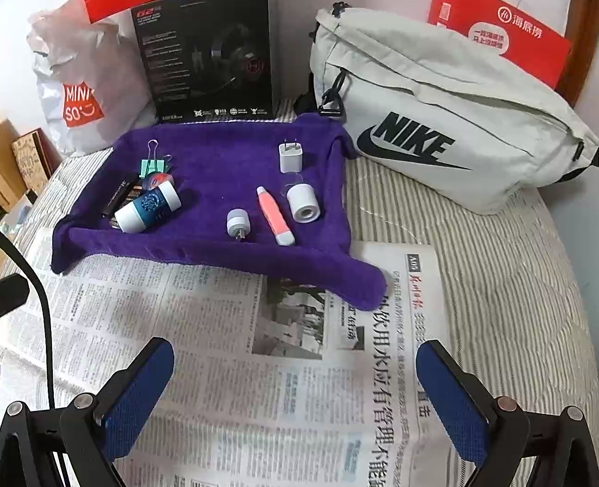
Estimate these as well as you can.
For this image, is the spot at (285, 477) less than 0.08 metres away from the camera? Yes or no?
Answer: No
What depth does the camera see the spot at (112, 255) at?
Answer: Roughly 0.281 metres
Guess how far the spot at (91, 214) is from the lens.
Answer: Roughly 0.300 metres
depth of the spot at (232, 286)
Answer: Roughly 0.264 metres
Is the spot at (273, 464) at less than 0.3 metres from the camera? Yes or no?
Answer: Yes
